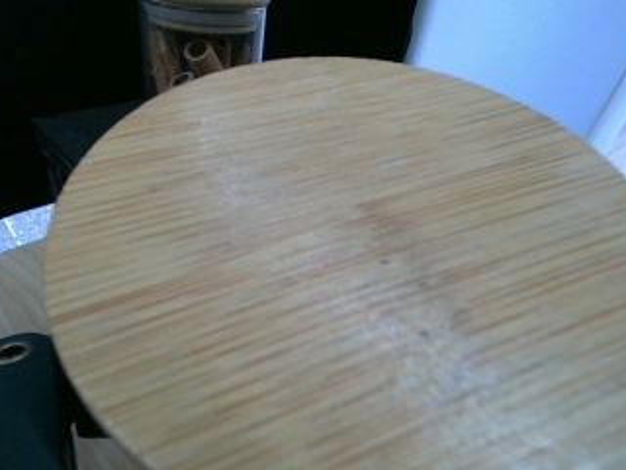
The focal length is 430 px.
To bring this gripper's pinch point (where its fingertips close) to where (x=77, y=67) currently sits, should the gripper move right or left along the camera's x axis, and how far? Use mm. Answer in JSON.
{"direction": "left", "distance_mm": 633}

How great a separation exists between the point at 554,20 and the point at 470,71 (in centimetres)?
28.9

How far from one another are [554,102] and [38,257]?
5.346 ft

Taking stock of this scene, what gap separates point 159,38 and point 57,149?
8.6cm

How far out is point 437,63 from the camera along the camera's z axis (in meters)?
1.68

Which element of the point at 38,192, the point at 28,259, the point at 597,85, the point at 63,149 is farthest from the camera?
the point at 597,85

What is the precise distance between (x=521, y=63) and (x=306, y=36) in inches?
29.40

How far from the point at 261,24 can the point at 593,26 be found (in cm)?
154.1

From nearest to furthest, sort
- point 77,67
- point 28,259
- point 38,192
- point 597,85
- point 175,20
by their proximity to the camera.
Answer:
point 175,20, point 28,259, point 77,67, point 38,192, point 597,85

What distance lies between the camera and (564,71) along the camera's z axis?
57.64 inches

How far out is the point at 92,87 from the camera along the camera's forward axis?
3.743ft

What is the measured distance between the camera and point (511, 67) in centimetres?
154.8

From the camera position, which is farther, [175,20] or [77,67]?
[77,67]

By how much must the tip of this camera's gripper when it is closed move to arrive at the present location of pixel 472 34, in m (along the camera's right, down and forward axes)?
(0.567, -0.723, 1.458)

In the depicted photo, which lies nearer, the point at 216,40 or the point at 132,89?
the point at 216,40

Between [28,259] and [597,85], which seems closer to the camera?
[28,259]

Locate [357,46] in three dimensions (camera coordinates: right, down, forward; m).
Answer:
(0.154, -0.678, 1.543)

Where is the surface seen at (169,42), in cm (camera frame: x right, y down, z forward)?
(-7.2, -9.6, 20.6)

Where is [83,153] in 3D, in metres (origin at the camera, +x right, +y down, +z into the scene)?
(-0.127, -0.045, 0.223)

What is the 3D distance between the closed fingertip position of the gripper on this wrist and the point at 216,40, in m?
0.14

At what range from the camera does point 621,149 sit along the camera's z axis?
113.53 inches

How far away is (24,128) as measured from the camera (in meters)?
1.06

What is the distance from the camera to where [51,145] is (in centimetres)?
23.1

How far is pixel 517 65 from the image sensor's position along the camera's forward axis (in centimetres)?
153.4

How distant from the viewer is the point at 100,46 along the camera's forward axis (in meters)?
1.10

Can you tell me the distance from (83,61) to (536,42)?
142.0 cm
